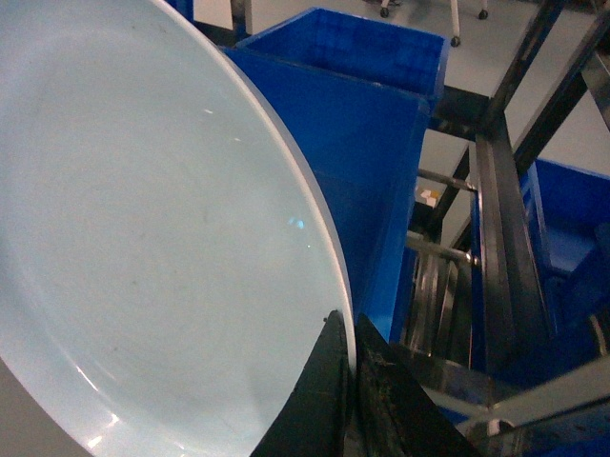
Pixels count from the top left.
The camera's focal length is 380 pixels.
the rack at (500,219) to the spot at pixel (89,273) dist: 636 mm.
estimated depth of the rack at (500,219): 637 mm.
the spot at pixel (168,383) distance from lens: 149 mm.
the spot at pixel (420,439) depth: 62 mm.
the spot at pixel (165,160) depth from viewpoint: 110 mm.
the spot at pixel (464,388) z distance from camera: 418 mm.
